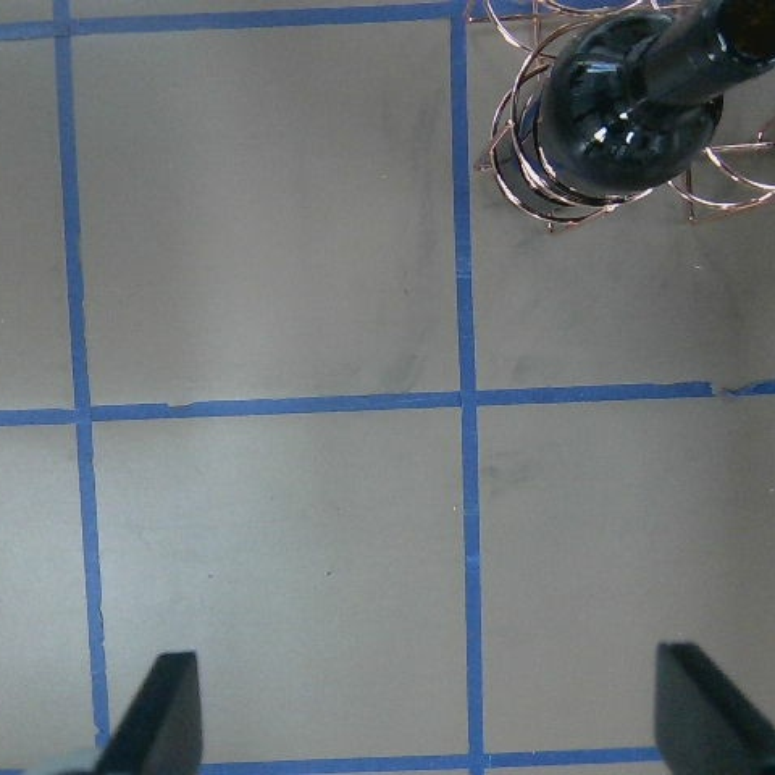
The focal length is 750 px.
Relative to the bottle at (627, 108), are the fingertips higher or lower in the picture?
Lower.
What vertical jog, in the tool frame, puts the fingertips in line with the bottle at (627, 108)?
6.0 inches up.
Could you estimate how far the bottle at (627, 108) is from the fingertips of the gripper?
8.7 inches.
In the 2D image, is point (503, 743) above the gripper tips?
No.
